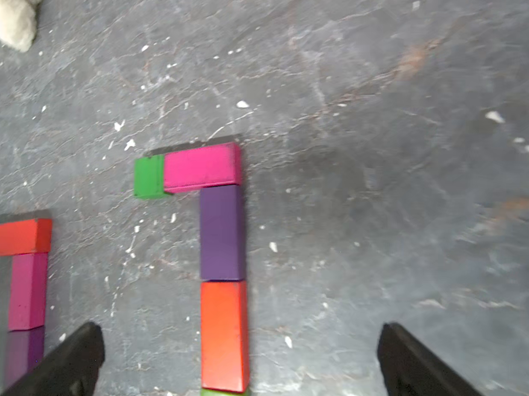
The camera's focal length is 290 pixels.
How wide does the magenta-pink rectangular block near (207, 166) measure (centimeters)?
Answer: Something like 2.8 centimeters.
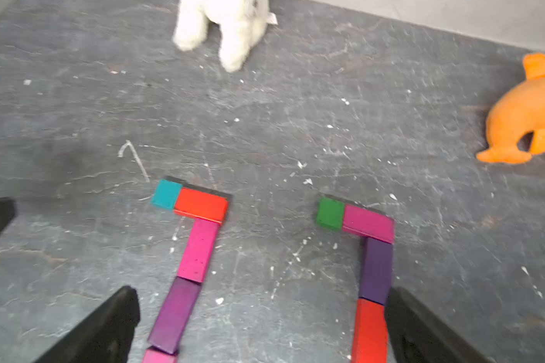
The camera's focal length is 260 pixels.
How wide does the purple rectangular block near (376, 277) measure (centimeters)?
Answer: Something like 3.4 centimeters.
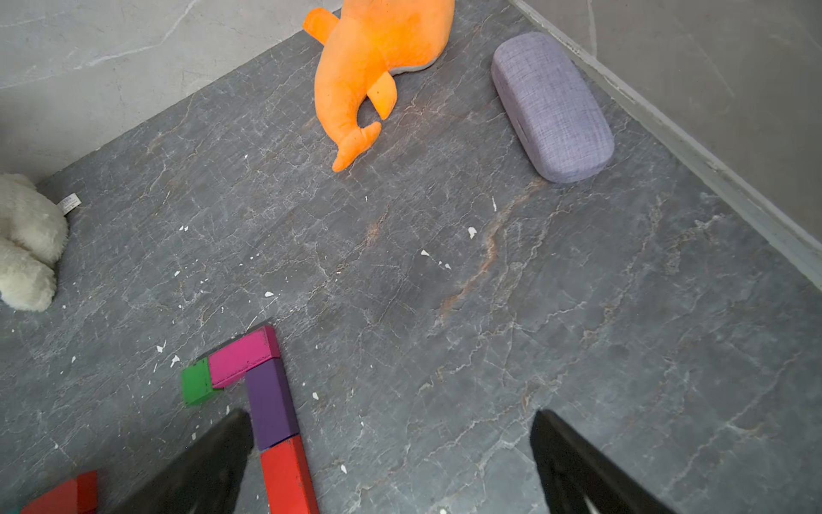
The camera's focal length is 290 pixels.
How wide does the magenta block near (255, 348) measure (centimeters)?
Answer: Something like 2.8 centimeters.
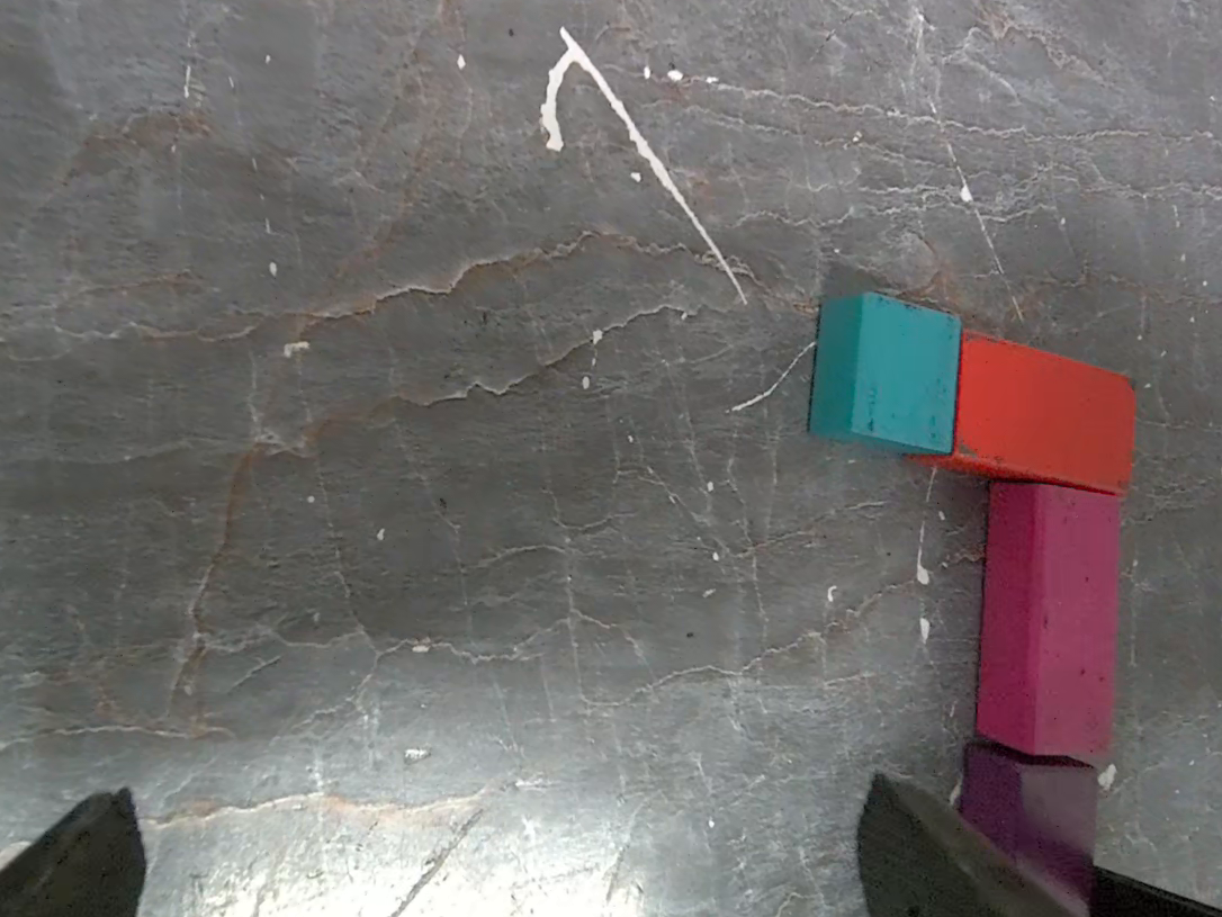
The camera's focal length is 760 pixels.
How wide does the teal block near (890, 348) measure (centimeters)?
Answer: Something like 3.2 centimeters.
